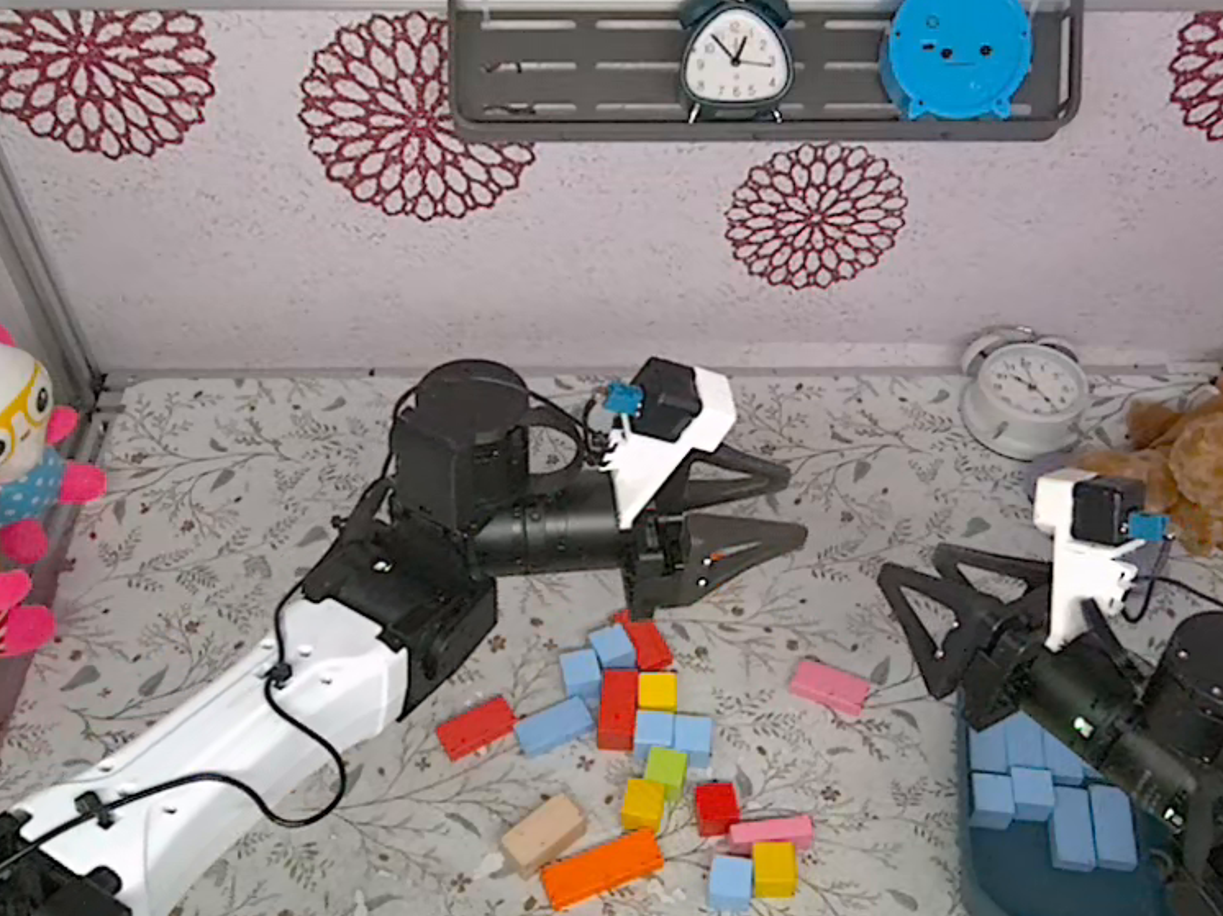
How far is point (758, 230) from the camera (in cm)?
116.6
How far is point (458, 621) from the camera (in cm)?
60.7
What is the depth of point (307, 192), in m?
1.115
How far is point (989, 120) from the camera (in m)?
0.927
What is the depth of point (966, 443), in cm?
119.0
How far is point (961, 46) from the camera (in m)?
0.916
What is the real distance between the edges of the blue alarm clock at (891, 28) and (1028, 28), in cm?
10.2
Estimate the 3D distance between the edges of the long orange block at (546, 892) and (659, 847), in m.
0.091
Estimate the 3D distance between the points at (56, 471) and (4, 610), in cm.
15.1
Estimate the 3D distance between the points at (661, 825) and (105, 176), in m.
0.747
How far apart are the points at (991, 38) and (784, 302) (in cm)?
37.2
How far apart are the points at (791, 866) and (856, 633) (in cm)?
23.2
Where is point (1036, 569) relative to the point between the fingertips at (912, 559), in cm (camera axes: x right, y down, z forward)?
6.5, 0.4, -2.7
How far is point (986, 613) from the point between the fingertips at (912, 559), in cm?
9.2
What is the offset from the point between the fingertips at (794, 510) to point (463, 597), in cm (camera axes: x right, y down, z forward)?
-17.9, 4.3, -8.0
